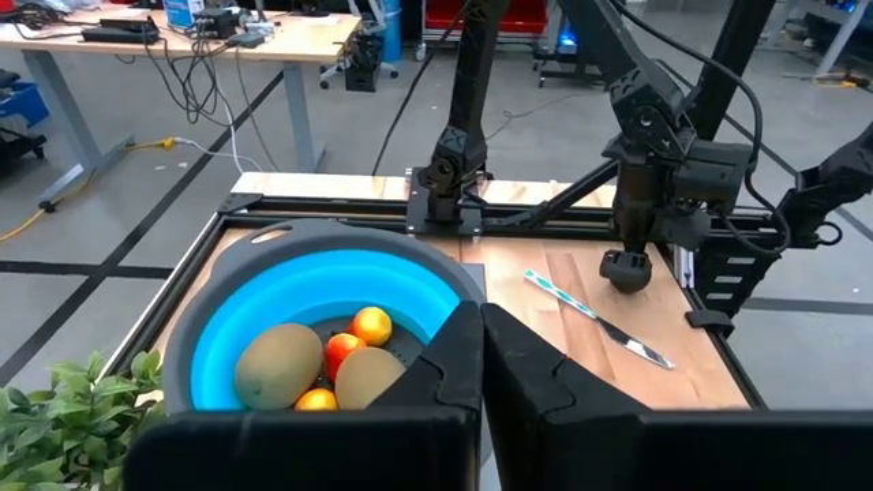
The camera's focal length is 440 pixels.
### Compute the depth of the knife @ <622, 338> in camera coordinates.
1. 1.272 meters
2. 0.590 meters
2. 0.590 meters

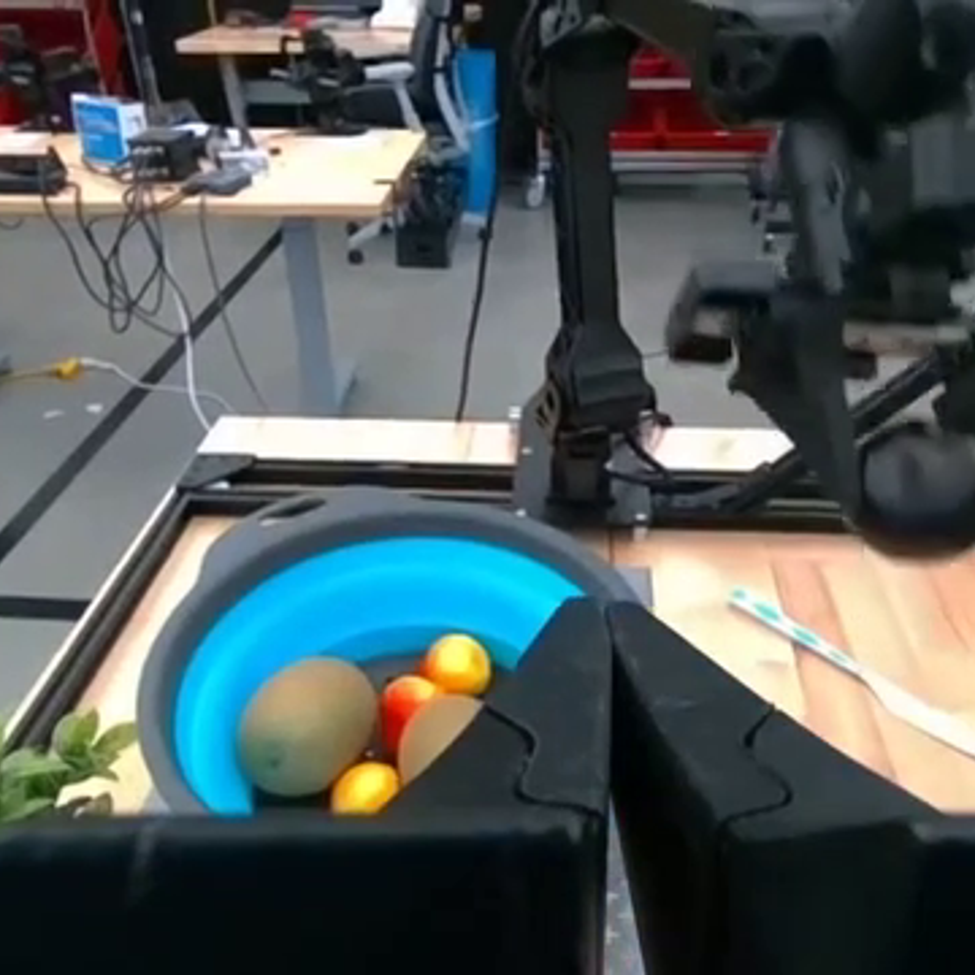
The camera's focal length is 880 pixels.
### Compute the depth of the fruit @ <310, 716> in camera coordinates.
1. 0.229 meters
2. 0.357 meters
2. 0.357 meters

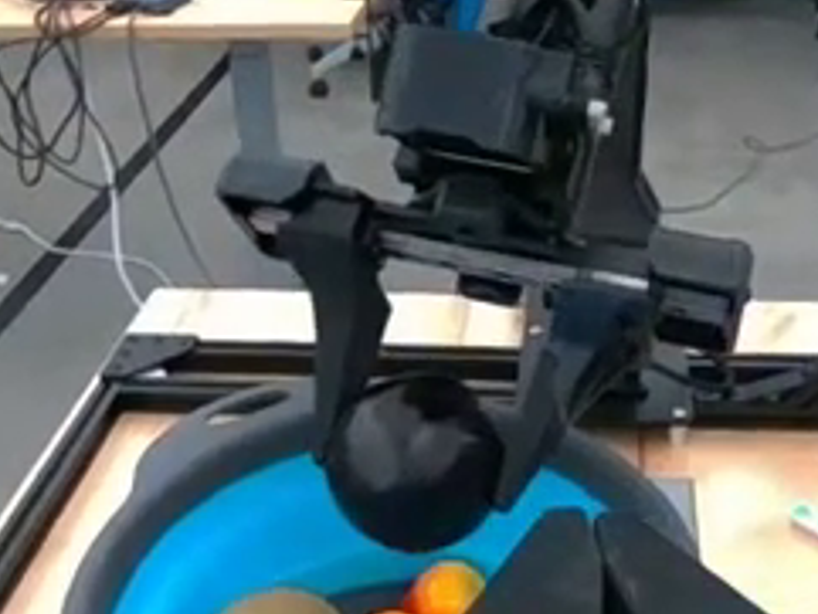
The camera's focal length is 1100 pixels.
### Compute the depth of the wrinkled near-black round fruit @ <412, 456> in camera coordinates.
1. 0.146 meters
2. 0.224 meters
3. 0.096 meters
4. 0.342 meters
4. 0.342 meters

